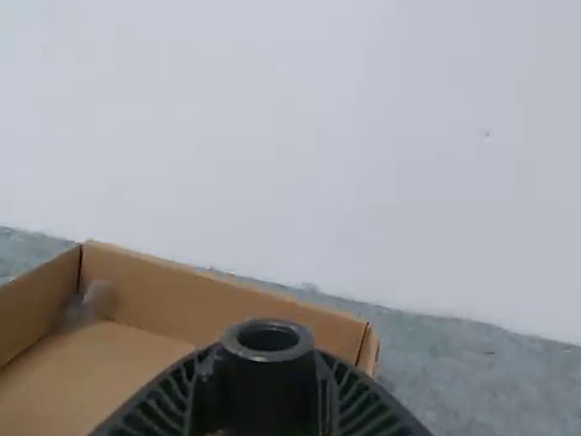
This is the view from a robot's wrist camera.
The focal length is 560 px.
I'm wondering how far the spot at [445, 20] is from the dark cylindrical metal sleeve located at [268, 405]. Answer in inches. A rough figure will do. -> About 11 inches, straight-line.
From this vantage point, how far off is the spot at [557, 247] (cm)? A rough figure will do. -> About 35 centimeters.
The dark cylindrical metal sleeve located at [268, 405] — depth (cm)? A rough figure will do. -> It's roughly 11 centimeters from the lens.
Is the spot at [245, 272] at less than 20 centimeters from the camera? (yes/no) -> no
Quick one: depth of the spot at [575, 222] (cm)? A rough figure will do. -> 35 centimeters from the camera.
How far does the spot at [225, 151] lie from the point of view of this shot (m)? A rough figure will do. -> Close to 0.37 meters.
